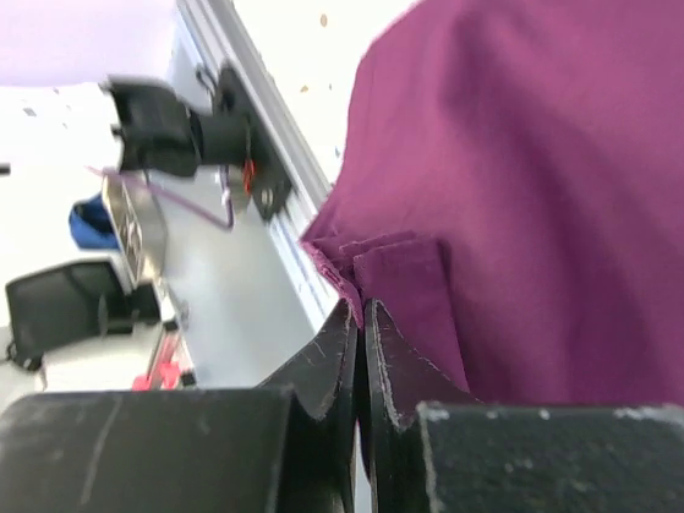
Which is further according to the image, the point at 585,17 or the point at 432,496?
the point at 585,17

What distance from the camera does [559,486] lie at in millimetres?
29

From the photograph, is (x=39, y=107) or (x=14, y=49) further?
(x=14, y=49)

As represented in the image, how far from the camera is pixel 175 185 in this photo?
2.679 feet

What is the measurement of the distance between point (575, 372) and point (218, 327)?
62.7 centimetres

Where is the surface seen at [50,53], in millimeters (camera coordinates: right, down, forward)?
(-409, -286, 688)

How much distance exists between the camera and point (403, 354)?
0.098 metres

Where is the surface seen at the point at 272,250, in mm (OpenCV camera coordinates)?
(-79, -7, 560)

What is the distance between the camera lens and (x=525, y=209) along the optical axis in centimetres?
19.4

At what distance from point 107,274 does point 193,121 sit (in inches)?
82.32

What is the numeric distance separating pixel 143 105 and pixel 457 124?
0.356m

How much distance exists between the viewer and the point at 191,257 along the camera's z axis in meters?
0.806

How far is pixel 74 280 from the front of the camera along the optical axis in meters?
2.288

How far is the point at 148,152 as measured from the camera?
0.465m

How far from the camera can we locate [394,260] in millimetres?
158

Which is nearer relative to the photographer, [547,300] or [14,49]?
[547,300]

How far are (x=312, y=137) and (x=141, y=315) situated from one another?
2005mm

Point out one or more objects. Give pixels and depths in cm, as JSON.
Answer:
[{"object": "cloth", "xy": [376, 271], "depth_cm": 15.2}]
